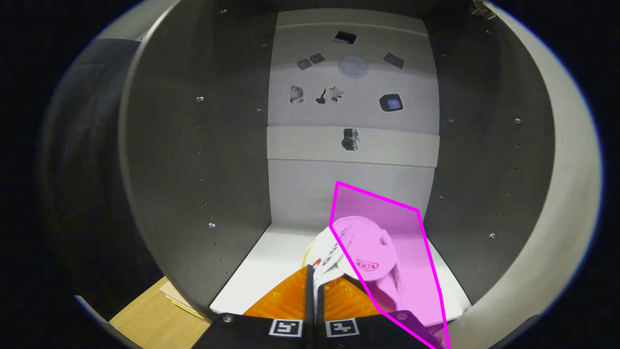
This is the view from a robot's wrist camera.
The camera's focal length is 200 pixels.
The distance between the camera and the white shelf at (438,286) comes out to 187 mm.
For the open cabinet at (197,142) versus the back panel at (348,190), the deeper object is the back panel.
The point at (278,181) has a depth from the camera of 398 mm.
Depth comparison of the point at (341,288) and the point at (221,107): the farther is the point at (221,107).
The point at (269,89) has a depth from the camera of 361 mm.
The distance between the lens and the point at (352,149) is 361 mm.
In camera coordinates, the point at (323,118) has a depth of 361 mm.
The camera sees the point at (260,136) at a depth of 349 mm.
